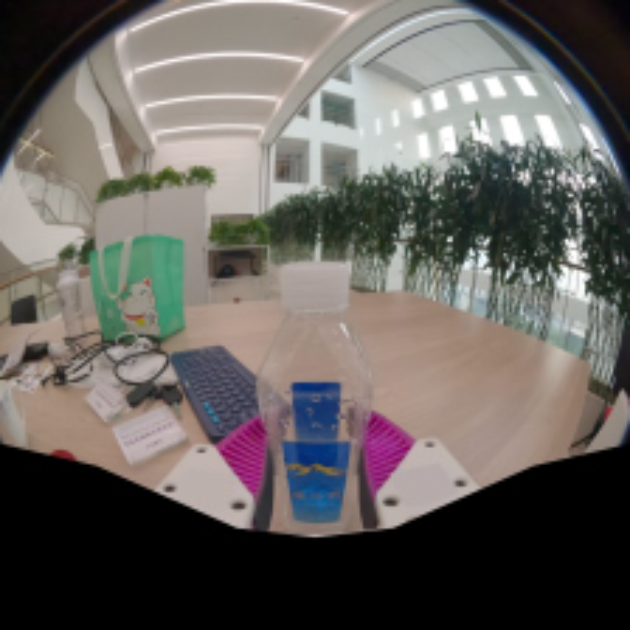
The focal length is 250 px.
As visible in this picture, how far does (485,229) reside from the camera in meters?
1.45

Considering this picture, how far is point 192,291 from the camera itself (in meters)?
2.65

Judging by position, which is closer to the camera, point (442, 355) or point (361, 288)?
point (442, 355)

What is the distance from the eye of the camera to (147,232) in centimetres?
223.7

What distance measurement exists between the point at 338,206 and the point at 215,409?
3.16 m

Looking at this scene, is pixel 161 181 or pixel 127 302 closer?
pixel 127 302

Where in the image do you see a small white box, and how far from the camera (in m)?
[150,434], 0.214 m

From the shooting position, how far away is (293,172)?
20.785ft

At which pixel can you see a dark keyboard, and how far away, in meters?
[215,389], 0.334 meters

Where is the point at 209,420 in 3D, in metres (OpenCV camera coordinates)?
(-0.133, 0.133, 0.264)

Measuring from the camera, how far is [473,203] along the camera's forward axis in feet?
4.71

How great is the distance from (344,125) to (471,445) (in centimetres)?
700.5

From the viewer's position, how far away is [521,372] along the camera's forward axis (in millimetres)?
373

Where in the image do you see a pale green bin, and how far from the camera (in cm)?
(139, 282), 45.8 cm

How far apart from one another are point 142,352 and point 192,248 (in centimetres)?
253.3

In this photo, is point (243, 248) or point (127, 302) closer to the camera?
point (127, 302)

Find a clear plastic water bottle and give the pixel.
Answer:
[313, 395]

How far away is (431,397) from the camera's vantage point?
339 mm

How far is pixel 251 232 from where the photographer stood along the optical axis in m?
2.78

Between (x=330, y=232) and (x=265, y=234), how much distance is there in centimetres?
97.4

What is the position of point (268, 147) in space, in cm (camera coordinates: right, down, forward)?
(-145.9, -505.0, 614.7)

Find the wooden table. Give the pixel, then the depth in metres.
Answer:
[465, 367], 0.427 metres
